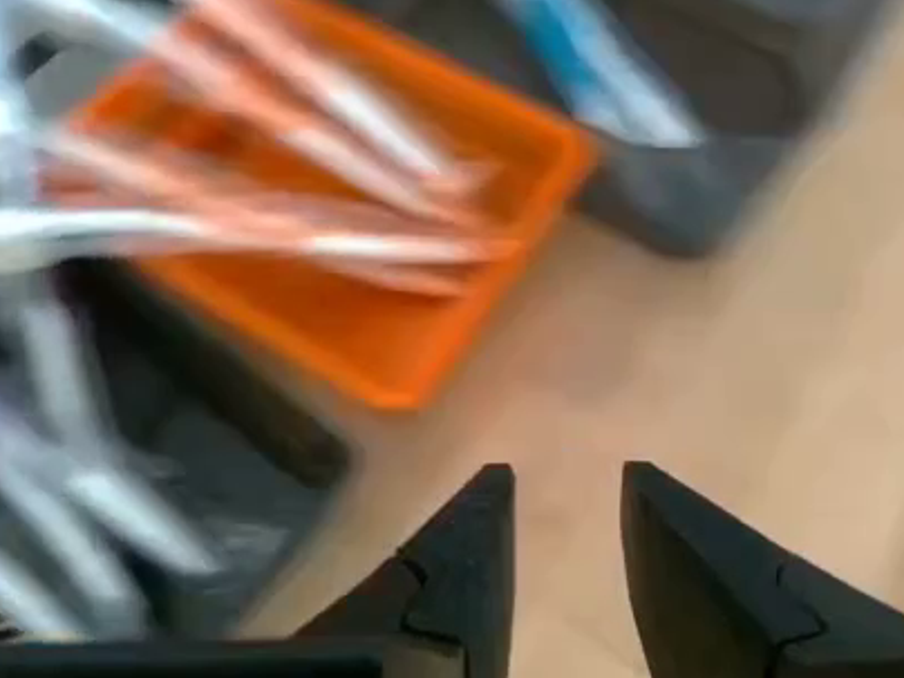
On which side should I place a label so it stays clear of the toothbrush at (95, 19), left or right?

right

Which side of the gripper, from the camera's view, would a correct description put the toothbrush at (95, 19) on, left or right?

left

